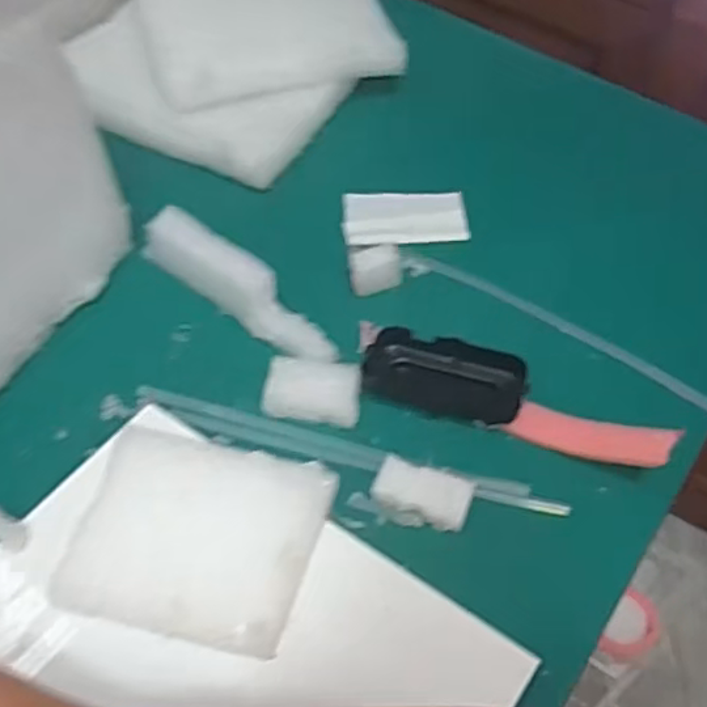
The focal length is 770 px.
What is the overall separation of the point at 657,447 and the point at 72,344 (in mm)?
402

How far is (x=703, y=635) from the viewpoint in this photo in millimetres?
1166

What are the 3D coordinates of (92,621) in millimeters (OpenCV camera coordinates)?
(-141, 146, 428)

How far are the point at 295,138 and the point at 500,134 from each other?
0.642 feet

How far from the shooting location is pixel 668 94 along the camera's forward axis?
30.47 inches

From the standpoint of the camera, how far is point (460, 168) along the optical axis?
0.72 m

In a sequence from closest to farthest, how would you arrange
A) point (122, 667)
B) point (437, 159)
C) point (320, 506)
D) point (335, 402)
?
point (122, 667) → point (320, 506) → point (335, 402) → point (437, 159)

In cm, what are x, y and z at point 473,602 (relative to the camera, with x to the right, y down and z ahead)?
(7.3, 15.2, 45.5)

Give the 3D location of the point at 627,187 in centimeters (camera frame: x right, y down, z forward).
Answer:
(25.7, -15.4, 71.5)

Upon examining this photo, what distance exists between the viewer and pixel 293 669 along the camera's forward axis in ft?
1.39

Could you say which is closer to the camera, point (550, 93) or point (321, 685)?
point (321, 685)

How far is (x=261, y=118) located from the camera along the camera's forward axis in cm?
67.5

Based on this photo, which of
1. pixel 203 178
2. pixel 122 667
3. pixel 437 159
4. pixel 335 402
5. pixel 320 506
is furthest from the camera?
pixel 437 159

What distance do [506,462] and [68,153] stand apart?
345mm

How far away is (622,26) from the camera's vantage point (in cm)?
76.0

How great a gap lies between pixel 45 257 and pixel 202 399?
13.3cm

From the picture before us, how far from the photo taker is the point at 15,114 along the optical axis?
0.48 m

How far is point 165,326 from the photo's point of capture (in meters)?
0.58

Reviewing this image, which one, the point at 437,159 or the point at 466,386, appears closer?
the point at 466,386

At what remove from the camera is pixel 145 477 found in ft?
1.54

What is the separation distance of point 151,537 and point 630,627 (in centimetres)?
93.1

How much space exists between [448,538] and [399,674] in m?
0.09

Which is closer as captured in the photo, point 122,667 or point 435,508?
point 122,667
